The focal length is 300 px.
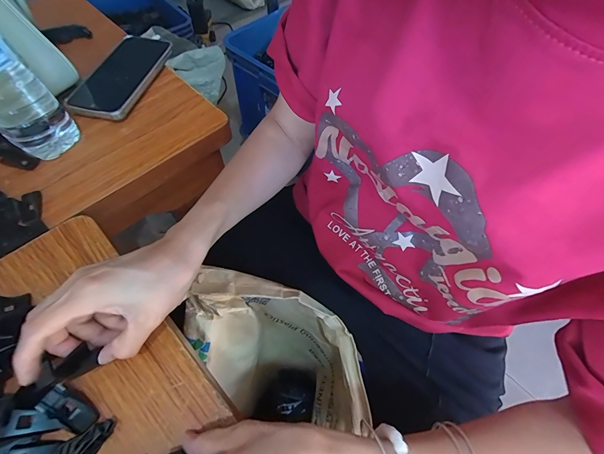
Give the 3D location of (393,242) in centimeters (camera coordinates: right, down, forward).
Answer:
(9.4, 1.6, 30.4)

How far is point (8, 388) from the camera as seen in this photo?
0.786 feet

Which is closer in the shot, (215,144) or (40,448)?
(40,448)

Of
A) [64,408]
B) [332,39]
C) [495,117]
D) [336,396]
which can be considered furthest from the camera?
[336,396]

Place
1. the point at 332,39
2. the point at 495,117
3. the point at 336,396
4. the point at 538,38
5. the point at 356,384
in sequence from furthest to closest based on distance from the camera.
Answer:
the point at 336,396
the point at 356,384
the point at 332,39
the point at 495,117
the point at 538,38

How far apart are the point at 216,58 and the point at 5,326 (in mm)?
840

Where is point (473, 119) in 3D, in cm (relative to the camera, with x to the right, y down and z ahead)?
(9.3, -5.8, 16.2)

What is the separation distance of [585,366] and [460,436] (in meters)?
0.093

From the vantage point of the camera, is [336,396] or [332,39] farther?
[336,396]

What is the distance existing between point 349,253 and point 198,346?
0.795 feet

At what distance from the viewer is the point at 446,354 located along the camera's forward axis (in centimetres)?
35.8

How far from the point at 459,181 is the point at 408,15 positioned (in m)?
0.098

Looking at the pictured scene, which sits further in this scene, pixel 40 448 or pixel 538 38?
pixel 40 448

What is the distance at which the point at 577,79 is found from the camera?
0.126 metres

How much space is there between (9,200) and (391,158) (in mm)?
395

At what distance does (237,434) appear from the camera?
0.196 meters

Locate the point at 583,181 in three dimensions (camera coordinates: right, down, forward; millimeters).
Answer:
(137, -22, 145)

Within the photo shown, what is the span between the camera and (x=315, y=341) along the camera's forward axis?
1.701 feet

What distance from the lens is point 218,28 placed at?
1450 millimetres

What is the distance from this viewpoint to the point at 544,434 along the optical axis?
8.01 inches

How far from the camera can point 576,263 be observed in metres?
0.164

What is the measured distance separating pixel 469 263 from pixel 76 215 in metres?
0.385

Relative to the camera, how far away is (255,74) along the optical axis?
0.751 metres
